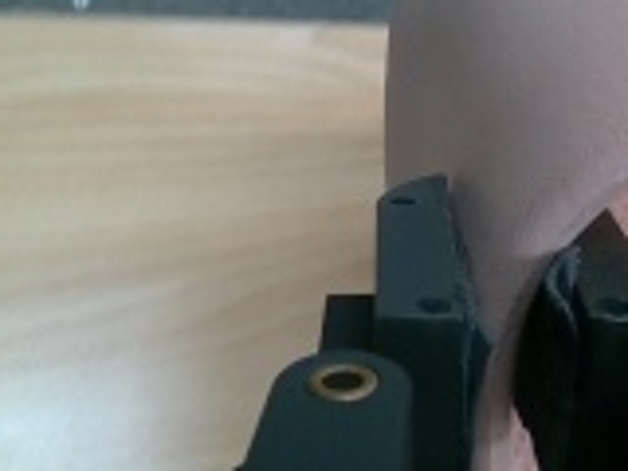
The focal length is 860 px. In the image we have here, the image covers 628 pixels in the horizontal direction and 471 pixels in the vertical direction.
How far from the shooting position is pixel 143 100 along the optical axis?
33.6 centimetres

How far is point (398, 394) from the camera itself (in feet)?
0.237

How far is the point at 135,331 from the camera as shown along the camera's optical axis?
30.1 cm

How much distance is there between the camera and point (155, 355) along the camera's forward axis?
299 mm

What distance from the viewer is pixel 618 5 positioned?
0.087 m

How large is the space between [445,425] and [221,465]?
22.1cm

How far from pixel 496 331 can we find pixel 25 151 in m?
0.259

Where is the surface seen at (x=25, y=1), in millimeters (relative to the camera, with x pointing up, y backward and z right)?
(287, -1087, -350)

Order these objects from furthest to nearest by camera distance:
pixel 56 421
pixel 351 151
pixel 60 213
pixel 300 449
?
pixel 351 151 > pixel 60 213 > pixel 56 421 > pixel 300 449

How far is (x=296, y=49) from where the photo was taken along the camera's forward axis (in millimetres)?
364

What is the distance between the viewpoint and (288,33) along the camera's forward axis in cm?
36.7

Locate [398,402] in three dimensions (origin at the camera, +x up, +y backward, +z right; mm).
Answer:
(-14, -71, 7)

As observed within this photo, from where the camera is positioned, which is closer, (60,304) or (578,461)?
(578,461)

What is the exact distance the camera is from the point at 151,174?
0.325 metres

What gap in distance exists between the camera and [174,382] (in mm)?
298

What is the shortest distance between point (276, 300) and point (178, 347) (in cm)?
4.0

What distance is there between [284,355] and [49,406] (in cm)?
8.0

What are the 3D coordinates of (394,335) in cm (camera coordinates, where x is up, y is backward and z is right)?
(-0.9, -8.0, 0.8)

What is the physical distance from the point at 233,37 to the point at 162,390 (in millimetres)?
150

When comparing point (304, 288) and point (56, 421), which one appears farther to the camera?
point (304, 288)

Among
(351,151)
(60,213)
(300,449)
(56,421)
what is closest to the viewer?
(300,449)

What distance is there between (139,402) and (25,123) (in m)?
0.111
